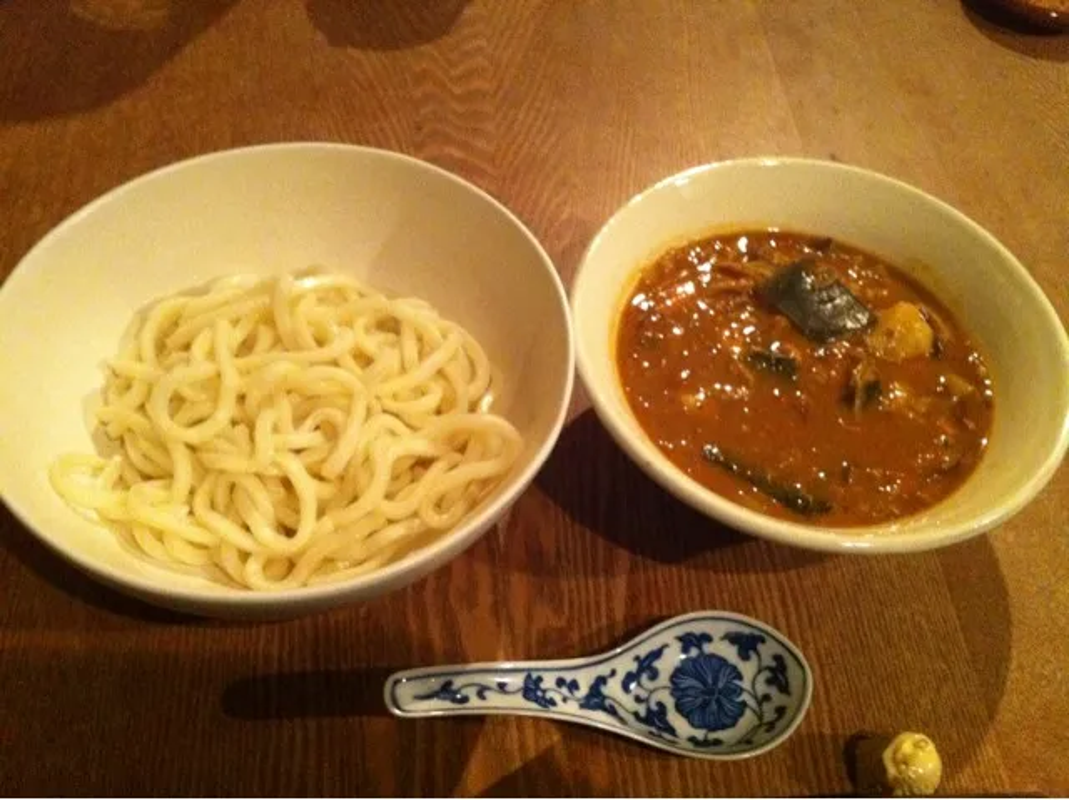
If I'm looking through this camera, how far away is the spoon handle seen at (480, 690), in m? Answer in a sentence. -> The camera sees the spoon handle seen at (480, 690) at a depth of 0.404 metres.
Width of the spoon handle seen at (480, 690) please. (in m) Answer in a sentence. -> The real width of the spoon handle seen at (480, 690) is roughly 0.015 metres.
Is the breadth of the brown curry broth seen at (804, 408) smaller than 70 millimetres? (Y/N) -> N
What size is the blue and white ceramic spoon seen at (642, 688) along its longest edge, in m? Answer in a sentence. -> Based on the photo, the length of the blue and white ceramic spoon seen at (642, 688) is estimated at 0.136 metres.
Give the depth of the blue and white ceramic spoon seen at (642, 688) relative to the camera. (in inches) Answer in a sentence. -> The camera is separated from the blue and white ceramic spoon seen at (642, 688) by 16.3 inches.
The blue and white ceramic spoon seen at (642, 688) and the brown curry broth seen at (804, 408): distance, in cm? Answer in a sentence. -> Taking depth into account, the blue and white ceramic spoon seen at (642, 688) and the brown curry broth seen at (804, 408) are 11.7 centimetres apart.
